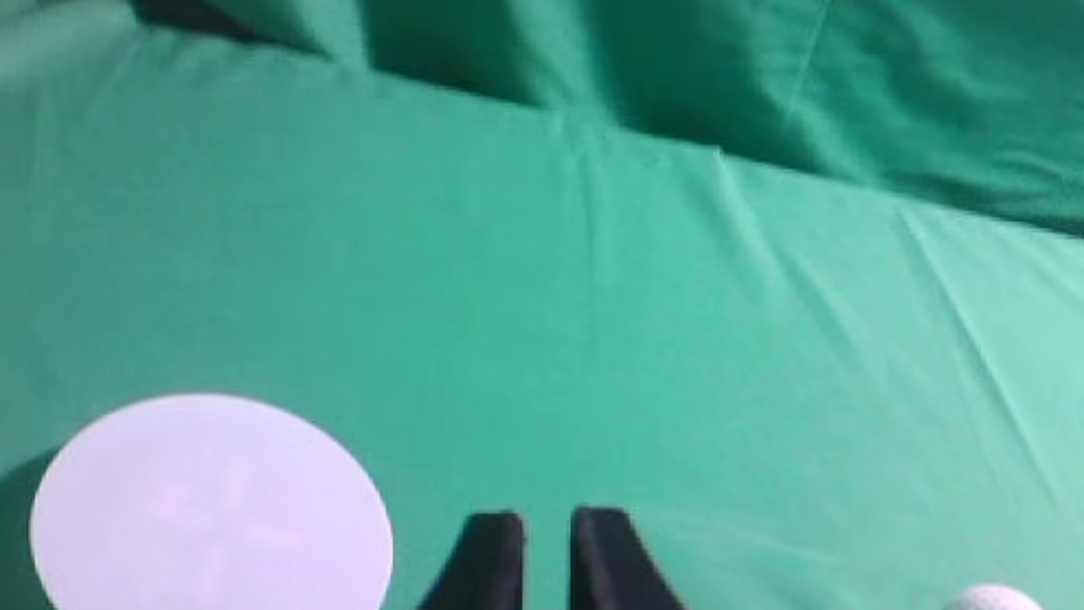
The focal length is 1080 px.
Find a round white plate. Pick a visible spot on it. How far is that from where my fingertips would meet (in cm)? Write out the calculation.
Where the fingertips would meet: at (556, 590), depth ≈ 12.0 cm
Round white plate: at (211, 540), depth ≈ 36.4 cm
Ahead = object depth − fingertip depth = 36.4 − 12.0 = 24.4 cm
Right of the fingertips ≈ -11.1 cm
Down from the fingertips ≈ 4.7 cm
Distance = √(ahead² + right² + down²) = √(24.4² + (-11.1)² + 4.7²) = 27.2 cm
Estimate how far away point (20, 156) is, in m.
0.53
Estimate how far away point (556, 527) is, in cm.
41.9
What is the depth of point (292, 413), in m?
0.43
